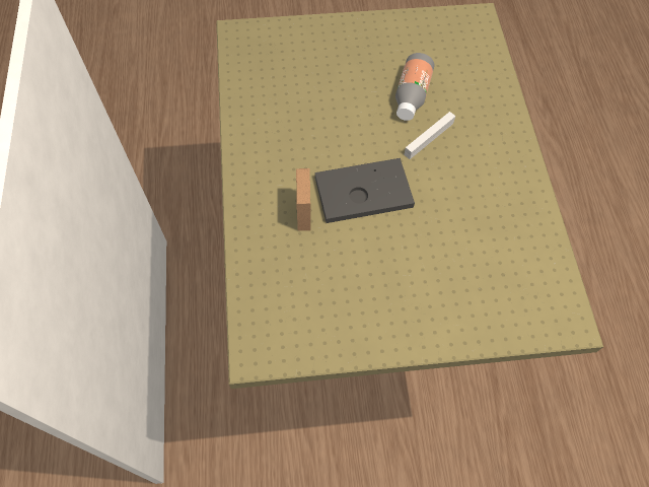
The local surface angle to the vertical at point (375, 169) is 90°.
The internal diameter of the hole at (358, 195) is 3.1 cm.
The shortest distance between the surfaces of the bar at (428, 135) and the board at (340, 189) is 1.8 cm.
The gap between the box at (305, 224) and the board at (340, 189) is 1.5 cm.
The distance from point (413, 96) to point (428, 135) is 7.1 cm.
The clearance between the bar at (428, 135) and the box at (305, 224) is 17.9 cm.
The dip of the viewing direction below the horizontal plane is 63°.
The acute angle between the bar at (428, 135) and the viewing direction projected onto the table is 45°.
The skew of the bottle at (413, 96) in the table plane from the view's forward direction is 15°.
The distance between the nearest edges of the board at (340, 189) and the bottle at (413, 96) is 8.1 cm.
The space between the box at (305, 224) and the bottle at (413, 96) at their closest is 21.3 cm.
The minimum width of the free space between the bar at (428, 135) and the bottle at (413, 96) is 3.3 cm.
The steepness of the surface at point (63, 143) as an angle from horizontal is 90°.
